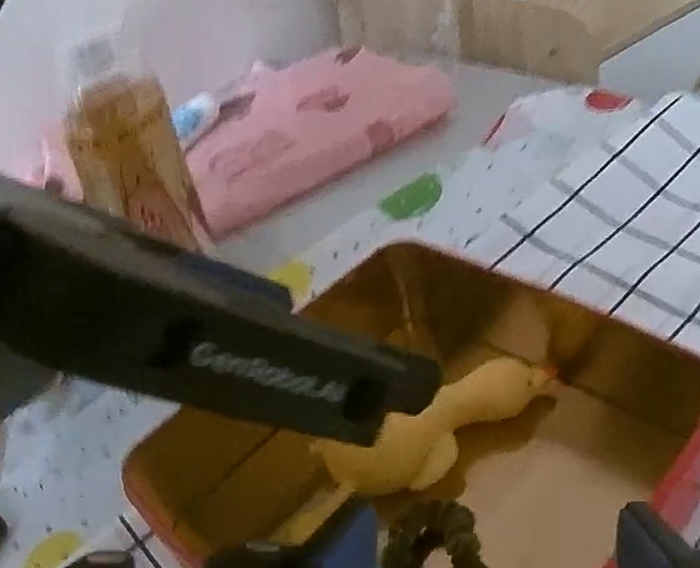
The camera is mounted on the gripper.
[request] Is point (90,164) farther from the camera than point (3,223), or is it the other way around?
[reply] point (90,164)
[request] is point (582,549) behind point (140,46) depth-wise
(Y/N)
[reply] N
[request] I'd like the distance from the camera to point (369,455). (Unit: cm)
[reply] 29.2
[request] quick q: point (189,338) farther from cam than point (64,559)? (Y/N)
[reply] N
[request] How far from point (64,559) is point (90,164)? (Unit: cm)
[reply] 21.2
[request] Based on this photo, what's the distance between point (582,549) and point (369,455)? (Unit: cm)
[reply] 9.6
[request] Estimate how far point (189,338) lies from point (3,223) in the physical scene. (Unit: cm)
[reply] 3.9
